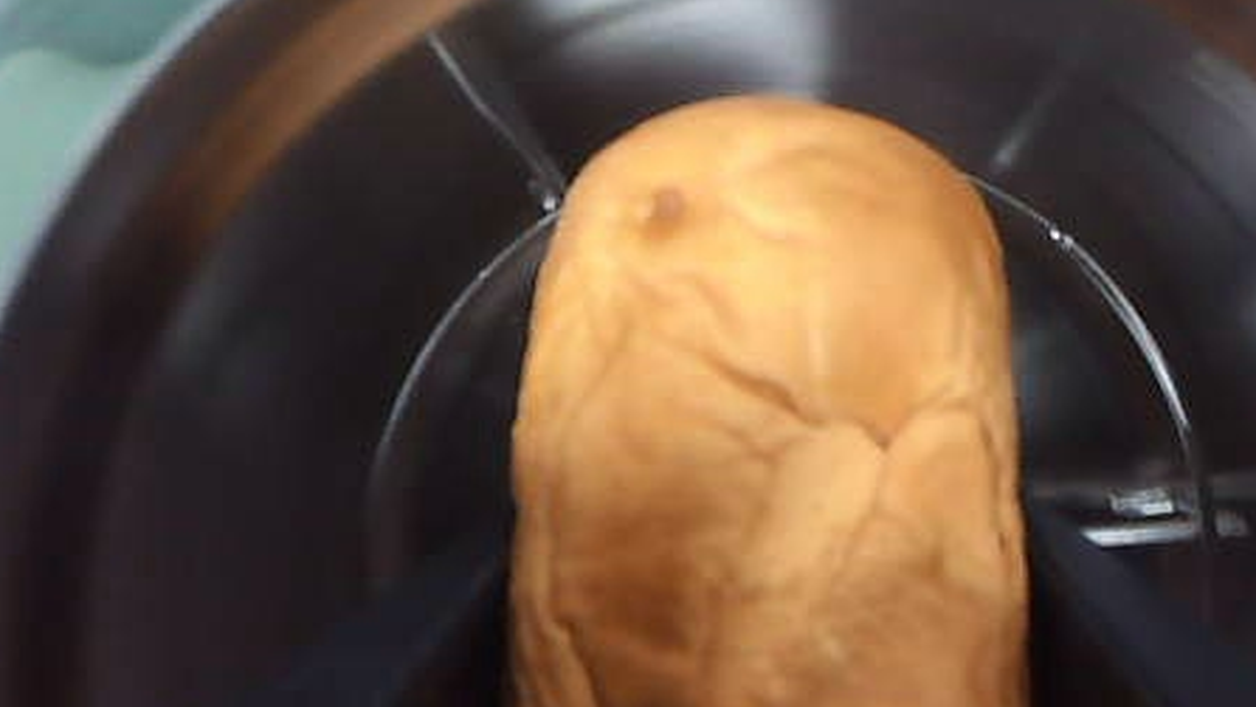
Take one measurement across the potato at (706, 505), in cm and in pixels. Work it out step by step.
True span ≈ 3.9 cm
Endpoints: (516, 505), (1020, 505)
Span in the image = 1020 − 516 = 504 px
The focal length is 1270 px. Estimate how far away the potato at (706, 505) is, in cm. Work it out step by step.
Distance from the camera = focal length × true span / span in the image = 1270 × 3.9 / 504 = 9.8 cm
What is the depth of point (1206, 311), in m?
0.14
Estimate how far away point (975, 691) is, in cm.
9.0
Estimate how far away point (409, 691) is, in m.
0.09
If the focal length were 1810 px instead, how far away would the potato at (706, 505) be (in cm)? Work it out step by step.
Distance from the camera = focal length × true span / span in the image = 1810 × 3.9 / 504 = 14.0 cm
